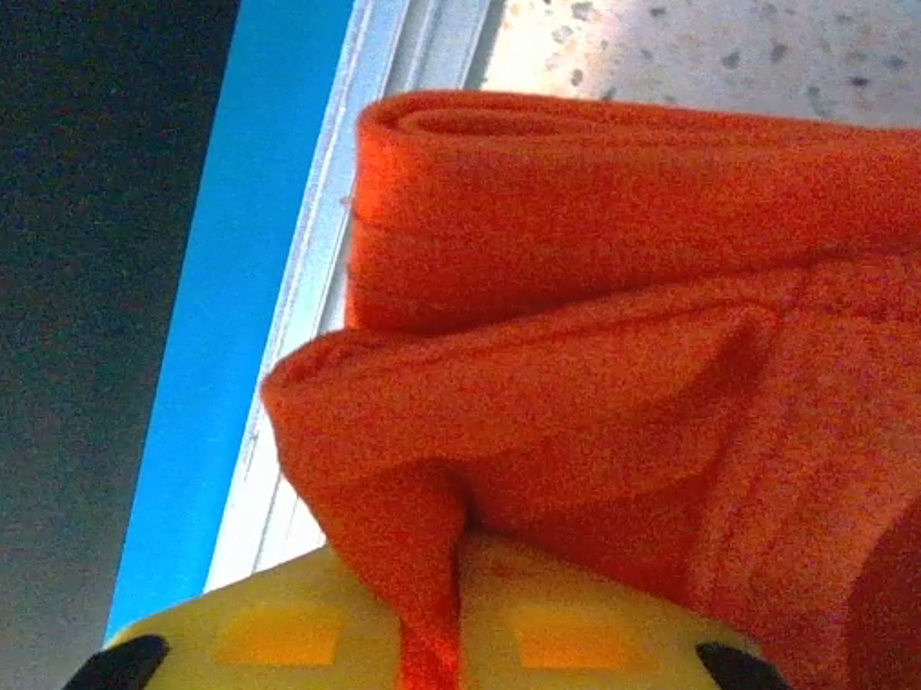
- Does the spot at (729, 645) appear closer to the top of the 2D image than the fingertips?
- no
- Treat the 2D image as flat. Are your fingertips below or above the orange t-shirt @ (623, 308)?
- below
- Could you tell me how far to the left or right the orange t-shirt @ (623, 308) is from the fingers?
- 1.9 centimetres right
